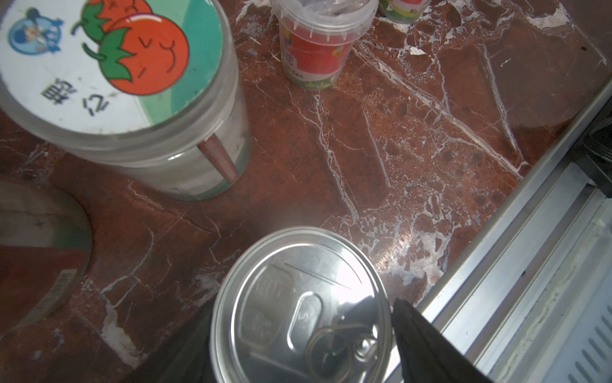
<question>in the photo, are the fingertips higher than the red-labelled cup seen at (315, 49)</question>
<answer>No.</answer>
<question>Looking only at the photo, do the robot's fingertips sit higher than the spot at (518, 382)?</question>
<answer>Yes.</answer>
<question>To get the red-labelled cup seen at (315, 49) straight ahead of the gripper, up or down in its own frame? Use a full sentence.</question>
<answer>In the gripper's frame, the vertical direction toward the red-labelled cup seen at (315, 49) is up.</answer>
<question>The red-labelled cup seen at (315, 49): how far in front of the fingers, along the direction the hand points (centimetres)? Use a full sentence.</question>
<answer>The red-labelled cup seen at (315, 49) lies ahead of the gripper tips, along the gripper axis, by 10.1cm.</answer>
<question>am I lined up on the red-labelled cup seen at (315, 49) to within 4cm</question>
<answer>No</answer>
